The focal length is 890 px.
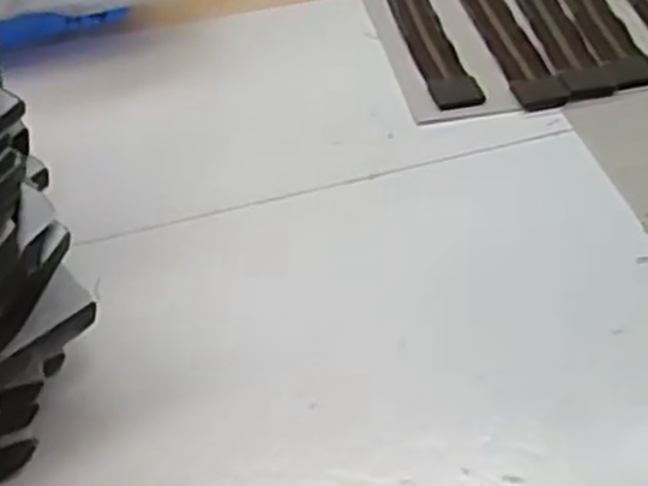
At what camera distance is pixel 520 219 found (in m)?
0.54

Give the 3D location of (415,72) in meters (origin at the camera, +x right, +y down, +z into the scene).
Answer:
(0.066, -0.123, 0.641)

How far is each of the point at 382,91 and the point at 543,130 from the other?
11.3 cm

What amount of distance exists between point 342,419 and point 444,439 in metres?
0.05

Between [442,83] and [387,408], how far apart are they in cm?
26.4

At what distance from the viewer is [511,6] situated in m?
0.69

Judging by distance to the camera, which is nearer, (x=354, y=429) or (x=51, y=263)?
(x=51, y=263)

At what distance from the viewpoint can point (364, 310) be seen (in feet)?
1.68

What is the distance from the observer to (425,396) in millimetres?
470

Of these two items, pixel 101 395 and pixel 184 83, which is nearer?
pixel 101 395

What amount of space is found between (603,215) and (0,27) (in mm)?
434

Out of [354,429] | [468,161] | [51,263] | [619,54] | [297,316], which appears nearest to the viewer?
[51,263]

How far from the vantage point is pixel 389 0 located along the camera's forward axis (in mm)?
704

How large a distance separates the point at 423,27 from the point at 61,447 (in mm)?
411

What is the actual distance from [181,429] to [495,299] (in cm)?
18.8

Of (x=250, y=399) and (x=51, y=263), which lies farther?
(x=250, y=399)

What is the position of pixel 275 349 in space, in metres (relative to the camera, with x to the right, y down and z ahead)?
(-0.027, 0.059, 0.495)

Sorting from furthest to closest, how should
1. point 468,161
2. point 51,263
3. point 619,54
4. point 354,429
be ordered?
point 619,54 → point 468,161 → point 354,429 → point 51,263

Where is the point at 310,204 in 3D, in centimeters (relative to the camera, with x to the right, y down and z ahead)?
(-0.9, -2.4, 55.5)

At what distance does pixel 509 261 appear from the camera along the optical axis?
523 millimetres

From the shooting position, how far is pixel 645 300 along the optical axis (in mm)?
498

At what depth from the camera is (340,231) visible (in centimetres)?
54.3

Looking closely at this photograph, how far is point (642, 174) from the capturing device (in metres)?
0.57
